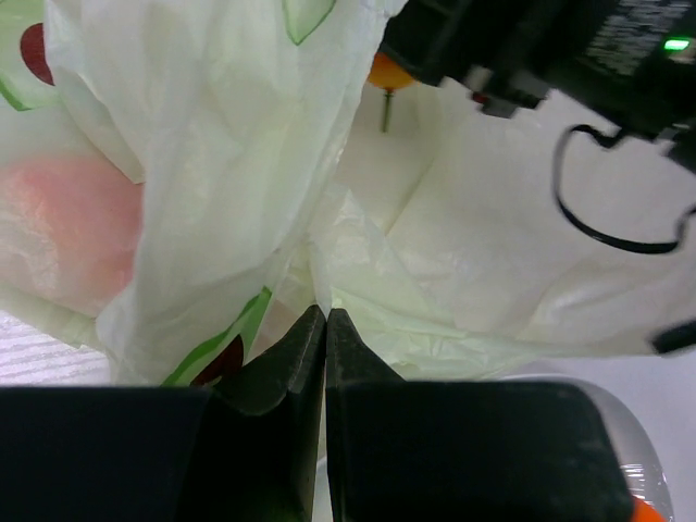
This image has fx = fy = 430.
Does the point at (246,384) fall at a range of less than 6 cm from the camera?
Nope
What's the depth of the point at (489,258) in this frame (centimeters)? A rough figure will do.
33
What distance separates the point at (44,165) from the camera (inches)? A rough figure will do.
8
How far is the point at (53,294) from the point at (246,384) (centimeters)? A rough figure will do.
17
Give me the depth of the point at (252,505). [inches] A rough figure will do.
2
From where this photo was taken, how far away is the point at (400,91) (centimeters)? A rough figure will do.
32
